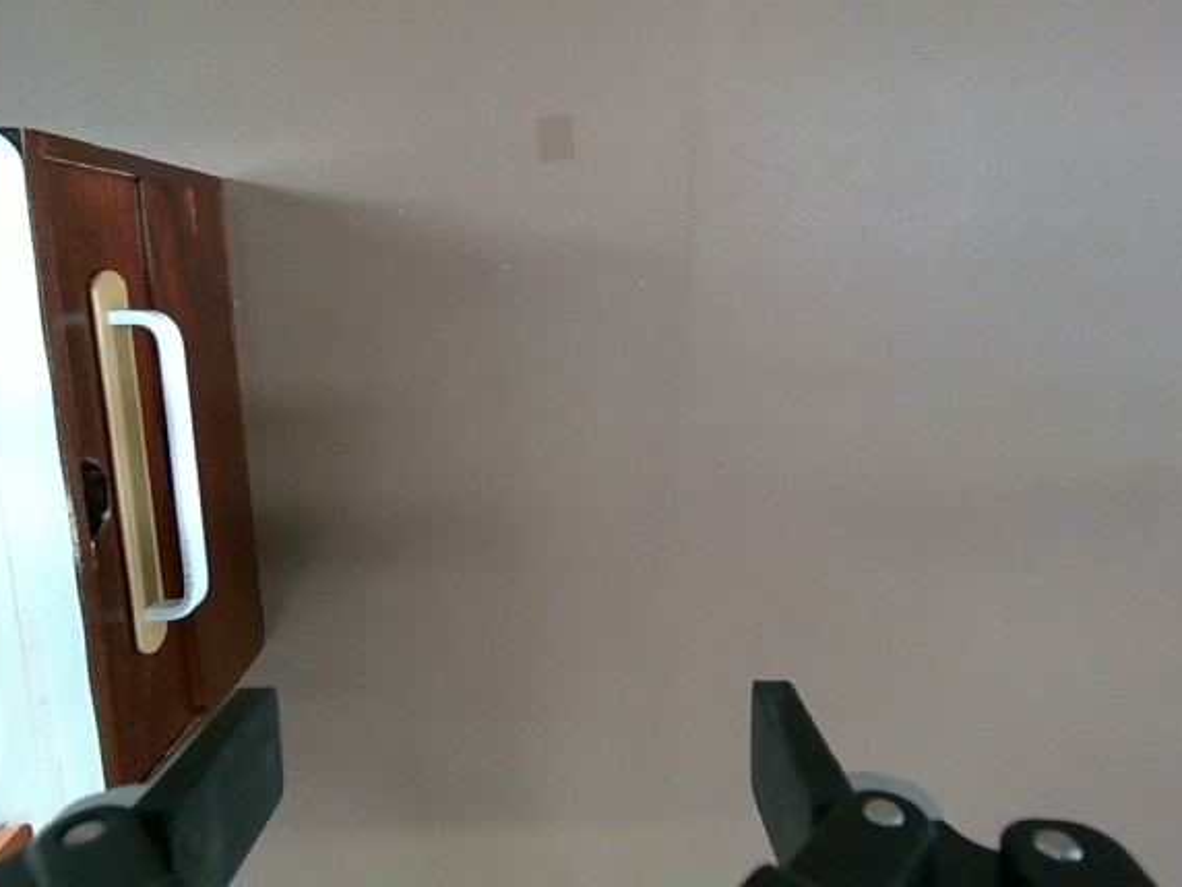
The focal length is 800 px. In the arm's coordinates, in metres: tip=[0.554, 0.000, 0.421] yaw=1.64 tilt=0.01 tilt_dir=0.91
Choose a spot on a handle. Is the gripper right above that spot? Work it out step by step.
Handle: at (184, 464)
Where the gripper would land: (543, 375)
Offset right in the image: about -0.189 m
Offset up in the image: about -0.024 m
Image right, in the arm's axes = (cos(yaw), sin(yaw)) = (cos(1.64), sin(1.64)) = (-0.069, 0.998)
Image up, in the arm's axes = (-sin(yaw), cos(yaw)) = (-0.998, -0.069)
Move = offset right * image right + offset up * image up = -0.189 * (-0.069, 0.998) + (-0.024) * (-0.998, -0.069) = (0.037, -0.187) m
Target = tip + move = (0.554, 0.000) + (0.037, -0.187) = (0.591, -0.187) m
Length of the move = sqrt(0.037^2 + (-0.187)^2) = 0.191 m
Lined up (within 0.02 m)? 0.191 >= 0.02, so no
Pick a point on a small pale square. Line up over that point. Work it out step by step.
Small pale square: at (554, 137)
Where the gripper would land: (543, 375)
Offset right in the image: about 0.010 m
Offset up in the image: about 0.162 m
Image right, in the arm's axes = (cos(yaw), sin(yaw)) = (cos(1.64), sin(1.64)) = (-0.069, 0.998)
Image up, in the arm's axes = (-sin(yaw), cos(yaw)) = (-0.998, -0.069)
Move = offset right * image right + offset up * image up = 0.010 * (-0.069, 0.998) + 0.162 * (-0.998, -0.069) = (-0.162, -0.001) m
Target = tip + move = (0.554, 0.000) + (-0.162, -0.001) = (0.392, -0.001) m
Length of the move = sqrt((-0.162)^2 + (-0.001)^2) = 0.162 m
Lined up before the move (within 0.02 m)? 0.162 >= 0.02, so no
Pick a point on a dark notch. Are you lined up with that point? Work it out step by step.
Dark notch: at (96, 501)
Where the gripper would land: (543, 375)
Offset right in the image: about -0.222 m
Offset up in the image: about -0.035 m
Image right, in the arm's axes = (cos(yaw), sin(yaw)) = (cos(1.64), sin(1.64)) = (-0.069, 0.998)
Image up, in the arm's axes = (-sin(yaw), cos(yaw)) = (-0.998, -0.069)
Move = offset right * image right + offset up * image up = -0.222 * (-0.069, 0.998) + (-0.035) * (-0.998, -0.069) = (0.050, -0.219) m
Target = tip + move = (0.554, 0.000) + (0.050, -0.219) = (0.604, -0.219) m
Length of the move = sqrt(0.050^2 + (-0.219)^2) = 0.225 m
Lined up (within 0.02 m)? 0.225 >= 0.02, so no
